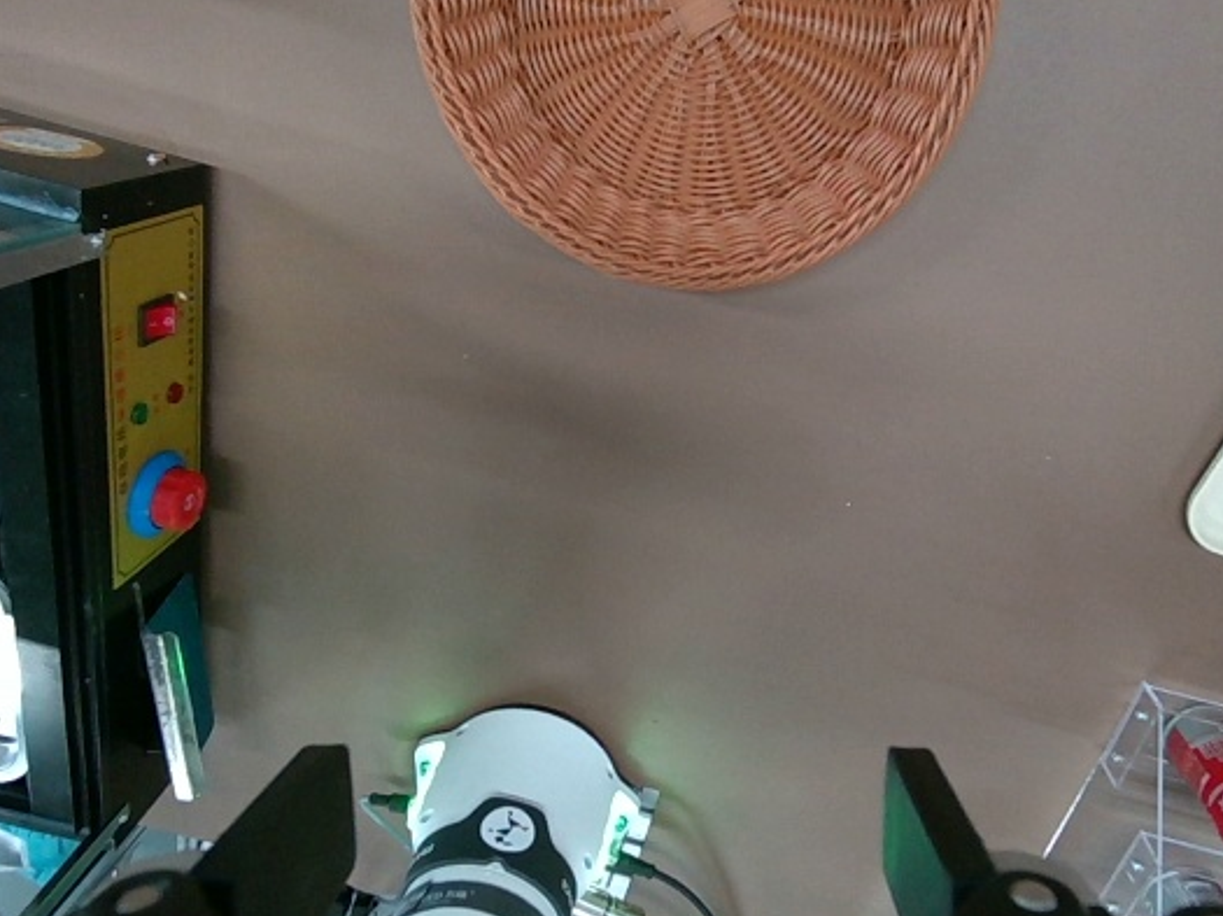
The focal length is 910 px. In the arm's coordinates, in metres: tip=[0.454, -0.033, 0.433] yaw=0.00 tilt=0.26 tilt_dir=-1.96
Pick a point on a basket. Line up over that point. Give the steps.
Basket: at (704, 75)
Spot straight below the gripper: (738, 276)
Error right in the image ≈ -0.019 m
Error up in the image ≈ 0.114 m
Image right, in the arm's axes = (cos(yaw), sin(yaw)) = (cos(0.00), sin(0.00)) = (1.000, 0.000)
Image up, in the arm's axes = (-sin(yaw), cos(yaw)) = (0.000, 1.000)
Move = error right · image right + error up · image up = -0.019 · (1.000, 0.000) + 0.114 · (0.000, 1.000) = (-0.019, 0.114) m
New position = tip + move = (0.454, -0.033) + (-0.019, 0.114) = (0.435, 0.081) m
Length of the move = √((-0.019)² + 0.114²) = 0.116 m
Lined up already (within 0.02 m)? 0.116 ≥ 0.02, so no
